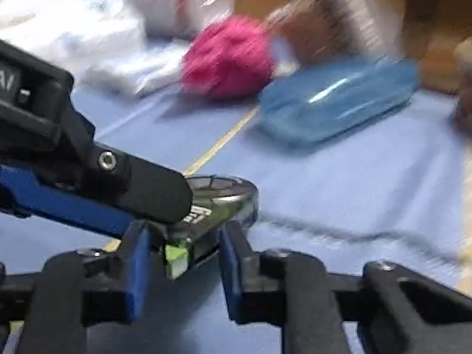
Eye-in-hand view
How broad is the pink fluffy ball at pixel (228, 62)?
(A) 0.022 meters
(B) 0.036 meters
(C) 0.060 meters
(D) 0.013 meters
C
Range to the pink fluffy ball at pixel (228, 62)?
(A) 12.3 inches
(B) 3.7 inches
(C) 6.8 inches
A
